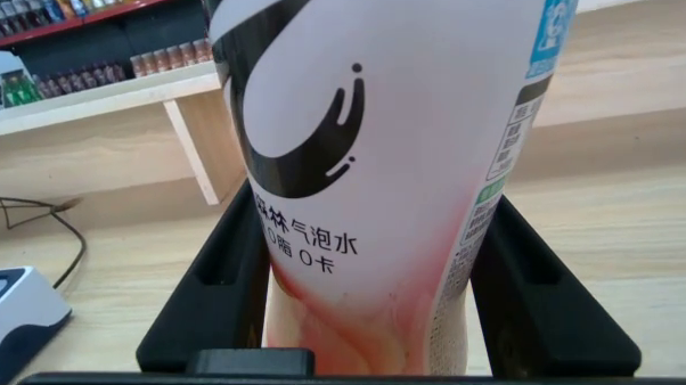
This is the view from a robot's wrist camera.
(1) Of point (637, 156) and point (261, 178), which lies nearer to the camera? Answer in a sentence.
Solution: For point (637, 156) versus point (261, 178), closer to the camera is point (261, 178).
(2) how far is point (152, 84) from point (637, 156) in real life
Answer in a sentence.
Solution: Point (637, 156) and point (152, 84) sit about 0.548 meters from each other.
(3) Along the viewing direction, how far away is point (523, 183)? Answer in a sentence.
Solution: The estimated depth of point (523, 183) from the camera is 0.395 meters.
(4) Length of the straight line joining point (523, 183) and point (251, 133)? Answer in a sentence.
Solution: The actual distance between point (523, 183) and point (251, 133) is close to 0.387 meters.
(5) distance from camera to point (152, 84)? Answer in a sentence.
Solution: Measured from the camera, point (152, 84) is 0.444 meters away.
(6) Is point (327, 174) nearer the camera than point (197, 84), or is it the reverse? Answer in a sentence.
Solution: Looking at point (327, 174) and point (197, 84), what sits nearer the lens is point (327, 174).
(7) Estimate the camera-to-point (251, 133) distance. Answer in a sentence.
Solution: Point (251, 133) is at a depth of 0.067 meters.
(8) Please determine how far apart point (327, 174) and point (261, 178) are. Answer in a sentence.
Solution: From point (327, 174) to point (261, 178) it is 0.016 meters.
